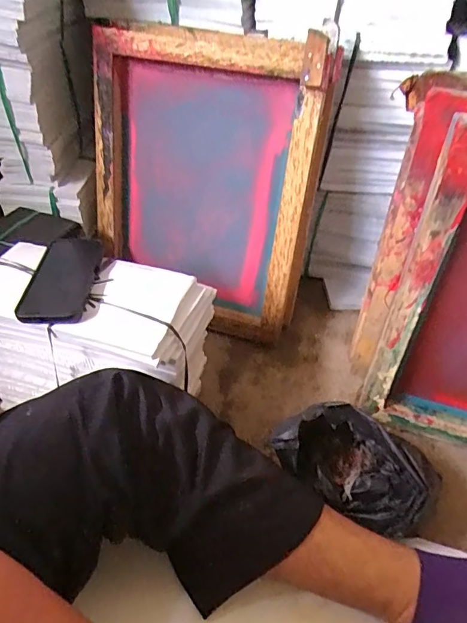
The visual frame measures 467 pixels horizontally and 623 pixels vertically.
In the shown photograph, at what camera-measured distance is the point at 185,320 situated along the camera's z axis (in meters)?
0.57

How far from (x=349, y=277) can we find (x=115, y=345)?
55.0 cm

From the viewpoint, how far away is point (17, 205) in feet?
2.61

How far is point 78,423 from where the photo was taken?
47.7 cm

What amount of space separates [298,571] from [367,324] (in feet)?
1.23

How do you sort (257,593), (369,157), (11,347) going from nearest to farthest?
(257,593), (11,347), (369,157)

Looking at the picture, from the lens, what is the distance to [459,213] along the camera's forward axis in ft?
1.55

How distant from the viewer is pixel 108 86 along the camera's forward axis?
69.5 cm

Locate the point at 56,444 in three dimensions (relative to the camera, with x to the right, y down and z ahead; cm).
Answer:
(-18.5, 13.9, 46.7)

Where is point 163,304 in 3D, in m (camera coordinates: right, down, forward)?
(-0.089, -0.009, 0.570)

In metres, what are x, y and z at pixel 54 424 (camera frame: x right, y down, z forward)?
(-0.190, 0.120, 0.473)

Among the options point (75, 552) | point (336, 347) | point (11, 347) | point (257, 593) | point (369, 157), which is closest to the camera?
point (75, 552)

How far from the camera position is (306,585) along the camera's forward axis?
0.51m

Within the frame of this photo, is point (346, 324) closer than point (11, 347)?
No

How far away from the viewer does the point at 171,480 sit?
18.92 inches

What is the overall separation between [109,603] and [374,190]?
2.341 ft

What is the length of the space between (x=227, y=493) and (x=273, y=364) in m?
0.33

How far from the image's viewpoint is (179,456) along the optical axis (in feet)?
1.60

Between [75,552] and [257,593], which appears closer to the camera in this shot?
[75,552]

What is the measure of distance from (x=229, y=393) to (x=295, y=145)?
39.8 cm

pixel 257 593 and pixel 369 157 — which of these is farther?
pixel 369 157

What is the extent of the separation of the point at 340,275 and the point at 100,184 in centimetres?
49.4

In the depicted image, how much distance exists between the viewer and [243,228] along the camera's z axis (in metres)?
0.76
